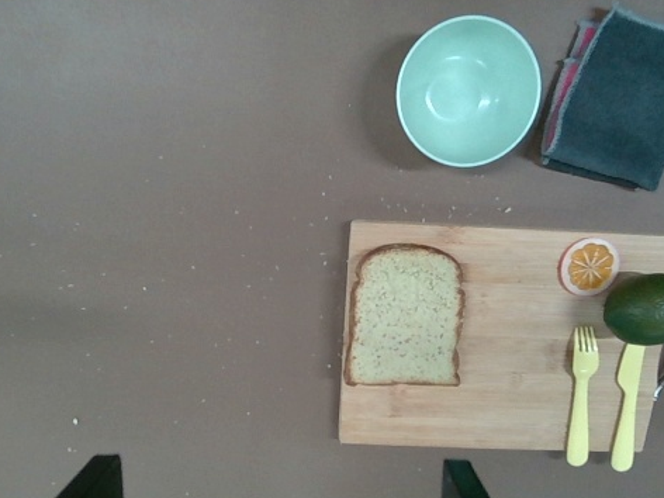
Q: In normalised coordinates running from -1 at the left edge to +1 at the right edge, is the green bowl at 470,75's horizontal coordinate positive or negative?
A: Positive.
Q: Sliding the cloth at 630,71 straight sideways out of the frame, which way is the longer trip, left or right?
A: Left.
